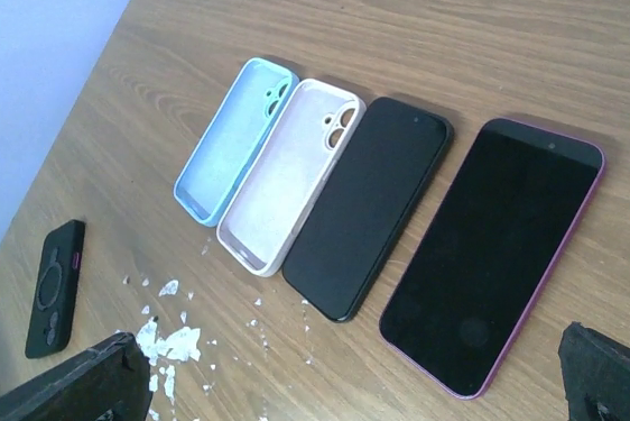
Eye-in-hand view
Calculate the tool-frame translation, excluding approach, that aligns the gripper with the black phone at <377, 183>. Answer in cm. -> Right 1.6 centimeters; down 4.4 centimeters
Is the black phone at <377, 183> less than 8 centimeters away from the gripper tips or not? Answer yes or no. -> No
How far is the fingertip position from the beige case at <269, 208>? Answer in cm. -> About 25.8 centimeters
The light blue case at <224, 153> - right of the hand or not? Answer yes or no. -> No
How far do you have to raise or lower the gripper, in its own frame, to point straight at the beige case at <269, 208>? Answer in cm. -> Down 8.2 centimeters
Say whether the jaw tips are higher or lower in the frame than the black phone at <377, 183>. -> Lower
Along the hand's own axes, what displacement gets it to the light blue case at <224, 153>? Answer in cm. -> Left 11.6 centimeters; down 6.1 centimeters; forward 30.4 centimeters
